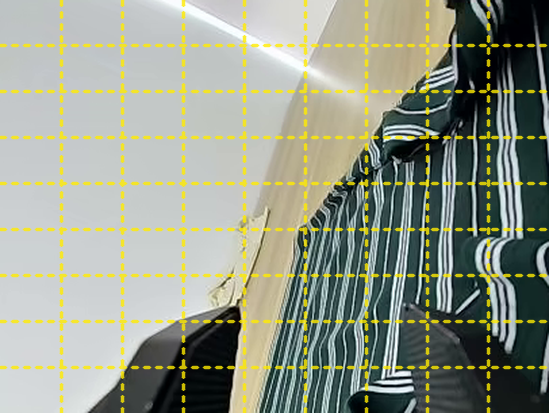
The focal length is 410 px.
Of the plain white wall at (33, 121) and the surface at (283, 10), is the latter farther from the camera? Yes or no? yes
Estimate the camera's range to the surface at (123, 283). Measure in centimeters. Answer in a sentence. The photo places the surface at (123, 283) at a depth of 72.7 cm.
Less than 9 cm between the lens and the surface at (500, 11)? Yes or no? no
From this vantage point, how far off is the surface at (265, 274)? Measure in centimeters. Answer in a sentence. The distance between the lens and the surface at (265, 274) is 57.8 cm.
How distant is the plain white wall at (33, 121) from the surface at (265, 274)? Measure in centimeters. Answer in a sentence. distance from the surface at (265, 274) to the plain white wall at (33, 121) is roughly 52.0 cm
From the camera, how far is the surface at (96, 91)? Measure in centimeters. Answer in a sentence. The surface at (96, 91) lies at roughly 85.8 cm from the camera.
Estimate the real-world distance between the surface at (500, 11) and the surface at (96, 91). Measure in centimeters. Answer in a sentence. Measured in 3D, the distance from the surface at (500, 11) to the surface at (96, 91) is 80.9 cm.
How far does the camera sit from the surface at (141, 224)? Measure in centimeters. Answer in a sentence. From the viewpoint of this photo, the surface at (141, 224) is 78.1 cm away.
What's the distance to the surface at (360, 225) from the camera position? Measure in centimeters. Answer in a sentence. In camera coordinates, the surface at (360, 225) has a depth of 32.8 cm.
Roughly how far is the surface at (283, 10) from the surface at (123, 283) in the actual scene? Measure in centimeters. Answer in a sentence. The distance from the surface at (283, 10) to the surface at (123, 283) is 66.4 cm.
